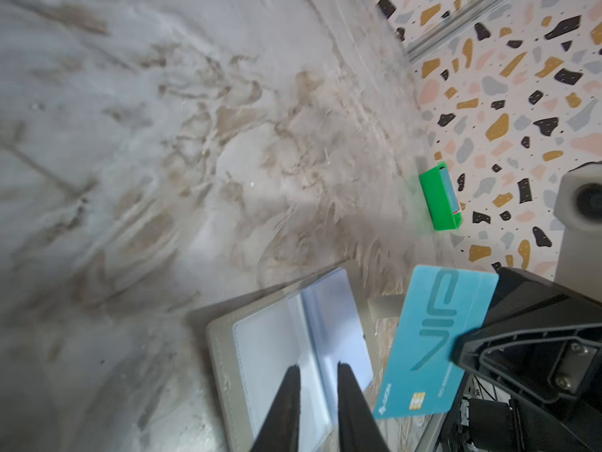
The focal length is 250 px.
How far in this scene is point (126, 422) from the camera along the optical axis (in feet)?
0.347

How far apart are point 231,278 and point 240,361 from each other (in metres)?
0.044

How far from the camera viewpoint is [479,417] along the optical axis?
13.54 inches

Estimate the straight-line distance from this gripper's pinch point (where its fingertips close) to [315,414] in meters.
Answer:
0.097

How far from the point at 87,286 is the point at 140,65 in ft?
0.363

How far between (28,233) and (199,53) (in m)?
0.138

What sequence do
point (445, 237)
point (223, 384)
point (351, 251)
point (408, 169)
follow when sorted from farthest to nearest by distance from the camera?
point (445, 237) → point (408, 169) → point (351, 251) → point (223, 384)

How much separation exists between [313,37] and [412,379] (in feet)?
1.086

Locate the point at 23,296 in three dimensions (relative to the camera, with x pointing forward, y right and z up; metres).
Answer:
(0.096, -0.098, -0.023)

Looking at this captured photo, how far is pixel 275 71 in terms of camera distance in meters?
0.235

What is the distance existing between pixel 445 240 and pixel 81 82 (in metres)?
0.615

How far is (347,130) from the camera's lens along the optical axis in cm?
31.3

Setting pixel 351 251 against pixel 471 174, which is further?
pixel 471 174

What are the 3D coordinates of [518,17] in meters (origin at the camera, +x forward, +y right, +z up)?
(0.581, 0.513, 0.455)

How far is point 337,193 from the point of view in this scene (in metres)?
0.264

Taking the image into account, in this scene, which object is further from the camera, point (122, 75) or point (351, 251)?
point (351, 251)

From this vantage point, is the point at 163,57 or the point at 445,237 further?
the point at 445,237

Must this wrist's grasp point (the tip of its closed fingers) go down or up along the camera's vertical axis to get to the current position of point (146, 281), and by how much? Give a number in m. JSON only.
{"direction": "up", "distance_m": 0.030}

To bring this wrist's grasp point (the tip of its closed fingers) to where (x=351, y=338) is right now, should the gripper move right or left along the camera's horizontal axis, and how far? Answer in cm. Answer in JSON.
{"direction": "right", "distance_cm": 3.7}

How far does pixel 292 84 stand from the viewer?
0.249 metres

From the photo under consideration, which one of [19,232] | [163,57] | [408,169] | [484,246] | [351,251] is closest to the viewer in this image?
[19,232]

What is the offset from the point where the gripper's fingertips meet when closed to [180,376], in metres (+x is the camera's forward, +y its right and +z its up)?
(0.032, -0.063, -0.013)

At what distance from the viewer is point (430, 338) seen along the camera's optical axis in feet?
0.412

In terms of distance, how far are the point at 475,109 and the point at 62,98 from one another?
0.793m

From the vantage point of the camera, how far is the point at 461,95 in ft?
2.157

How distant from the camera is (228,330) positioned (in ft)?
0.440

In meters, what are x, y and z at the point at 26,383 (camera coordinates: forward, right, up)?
(0.091, -0.093, -0.050)
